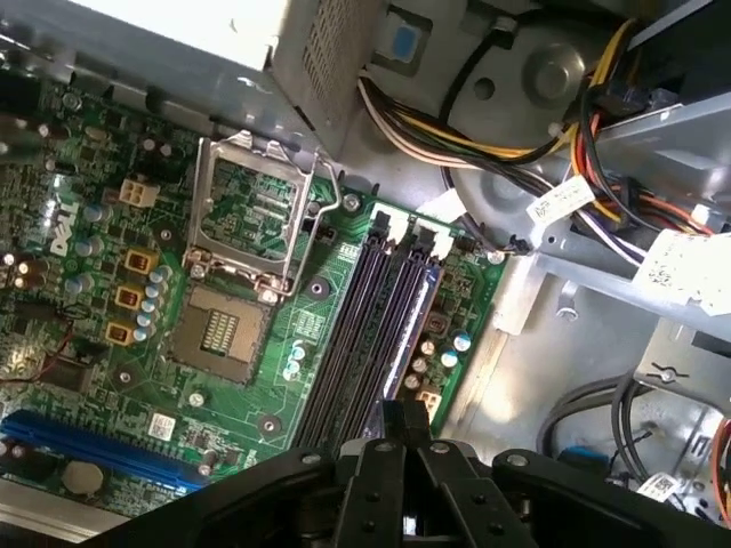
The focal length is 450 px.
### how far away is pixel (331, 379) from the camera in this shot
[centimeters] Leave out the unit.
21.7

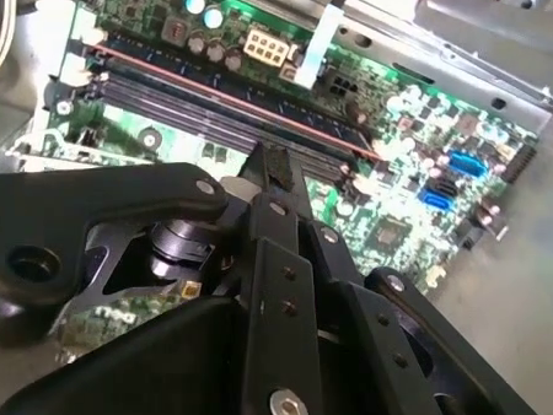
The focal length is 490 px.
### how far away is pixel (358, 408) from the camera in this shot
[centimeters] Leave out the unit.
7.9

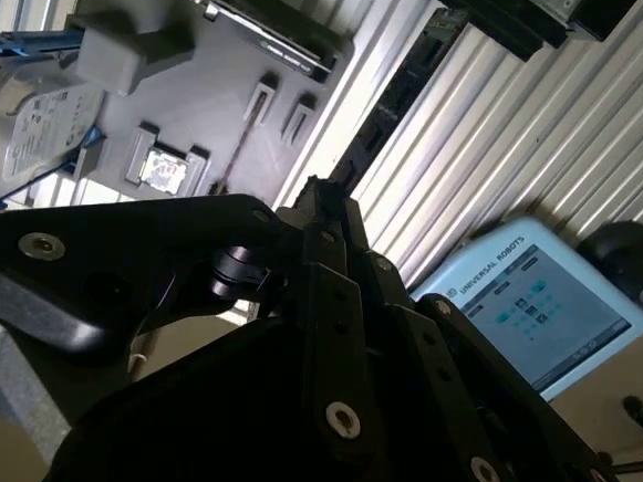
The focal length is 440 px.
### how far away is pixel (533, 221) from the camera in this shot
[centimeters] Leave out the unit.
40.6

